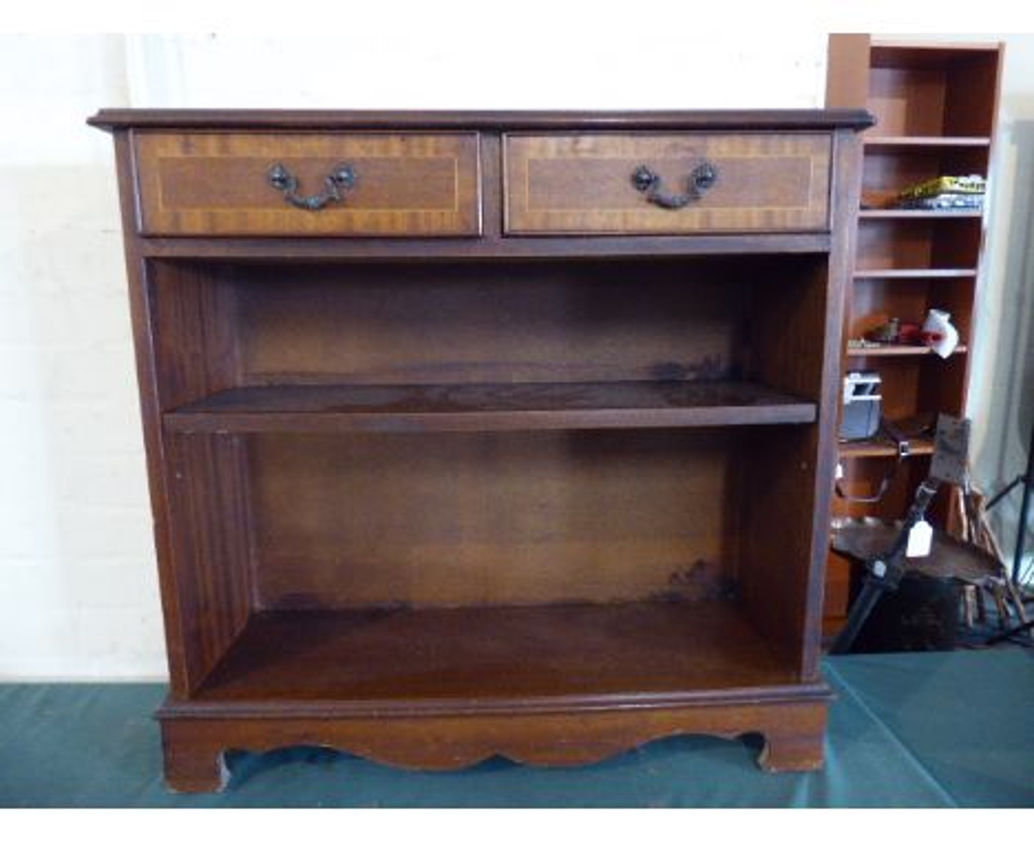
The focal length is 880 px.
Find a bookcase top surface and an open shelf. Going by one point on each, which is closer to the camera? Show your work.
Bookcase top surface: at (493, 115), depth ≈ 93.8 cm
Open shelf: at (489, 405), depth ≈ 103.8 cm
Depths: 93.8 < 103.8
Closer: bookcase top surface
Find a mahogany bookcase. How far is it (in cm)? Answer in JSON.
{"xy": [489, 429], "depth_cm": 104.4}
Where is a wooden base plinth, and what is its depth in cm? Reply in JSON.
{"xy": [484, 734], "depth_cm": 105.9}
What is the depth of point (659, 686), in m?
1.080
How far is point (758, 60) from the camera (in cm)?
120.6
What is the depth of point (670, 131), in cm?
95.8
